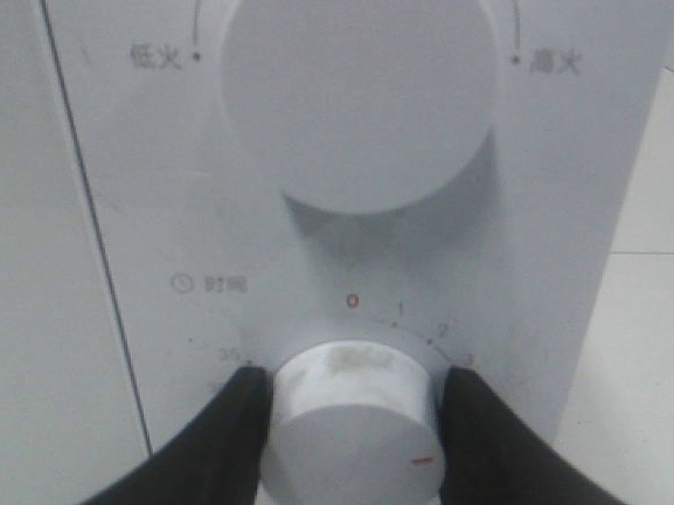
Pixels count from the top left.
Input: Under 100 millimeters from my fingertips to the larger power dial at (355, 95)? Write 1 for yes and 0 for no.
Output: 1
